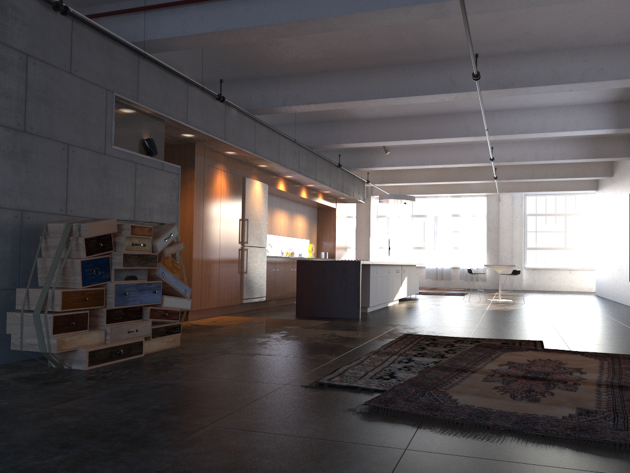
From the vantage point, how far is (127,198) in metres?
6.14

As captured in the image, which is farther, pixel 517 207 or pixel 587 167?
pixel 517 207

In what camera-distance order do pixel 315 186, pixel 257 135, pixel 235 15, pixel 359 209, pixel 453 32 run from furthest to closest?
pixel 359 209 > pixel 315 186 > pixel 257 135 > pixel 453 32 > pixel 235 15

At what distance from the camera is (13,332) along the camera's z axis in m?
4.41

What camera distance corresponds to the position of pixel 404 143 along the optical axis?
11.5 meters

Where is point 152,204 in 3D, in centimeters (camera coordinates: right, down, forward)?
(-224, -53, 656)

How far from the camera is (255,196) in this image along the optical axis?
10127 mm

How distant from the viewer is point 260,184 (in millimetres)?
10341

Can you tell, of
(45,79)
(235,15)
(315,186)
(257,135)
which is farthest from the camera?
(315,186)

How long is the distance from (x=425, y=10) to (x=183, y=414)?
14.6ft

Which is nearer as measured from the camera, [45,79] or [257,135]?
[45,79]

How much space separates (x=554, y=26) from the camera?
22.8 feet

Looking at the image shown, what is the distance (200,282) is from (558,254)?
653 inches

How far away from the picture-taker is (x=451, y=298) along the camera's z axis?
15120mm

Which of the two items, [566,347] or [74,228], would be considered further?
[566,347]

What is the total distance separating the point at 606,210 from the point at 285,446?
1603 centimetres

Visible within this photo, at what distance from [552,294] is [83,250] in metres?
16.4

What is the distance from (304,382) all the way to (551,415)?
70.0 inches

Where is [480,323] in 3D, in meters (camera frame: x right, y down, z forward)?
(2.26, 1.18, 8.65)

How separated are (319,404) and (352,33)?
5.41 metres

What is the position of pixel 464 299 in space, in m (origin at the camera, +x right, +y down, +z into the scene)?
(3.47, 1.38, 14.92)

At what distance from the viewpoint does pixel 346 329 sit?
748 centimetres

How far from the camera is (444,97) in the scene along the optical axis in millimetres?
8333
